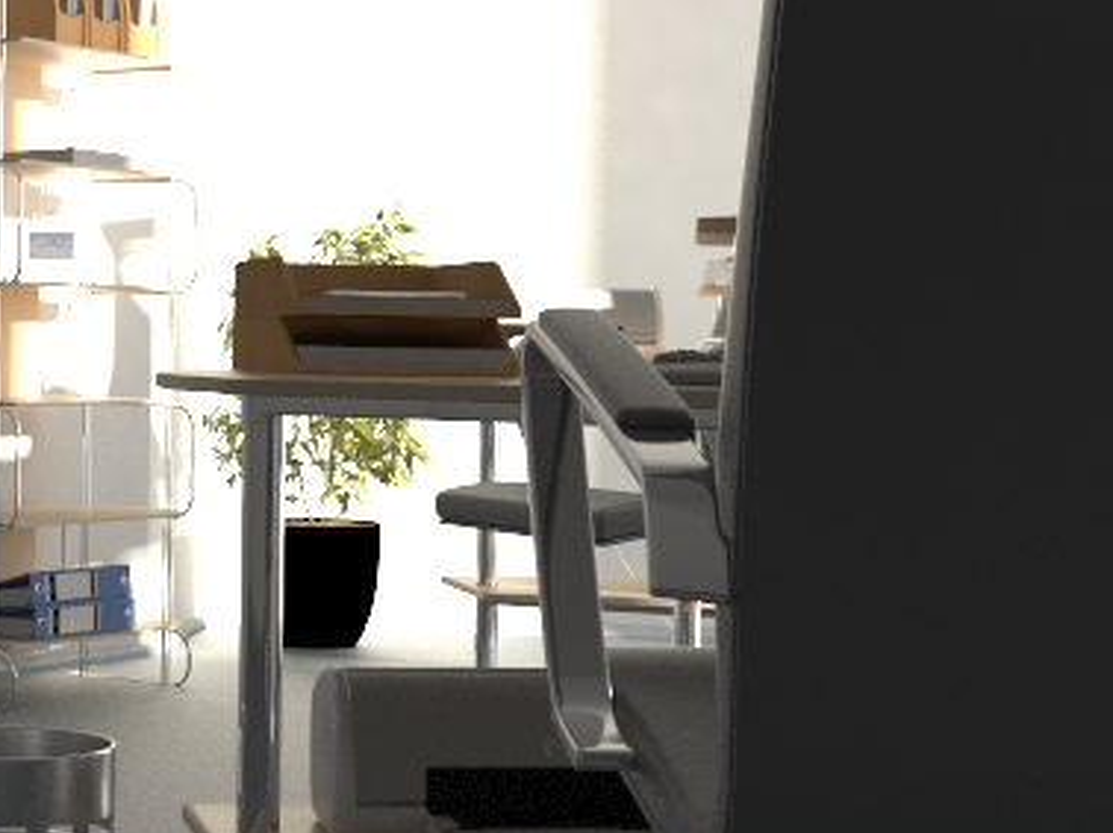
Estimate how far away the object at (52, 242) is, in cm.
562.2
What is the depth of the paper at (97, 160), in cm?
570.9
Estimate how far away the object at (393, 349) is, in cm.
266.0
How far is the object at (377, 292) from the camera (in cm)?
266.0
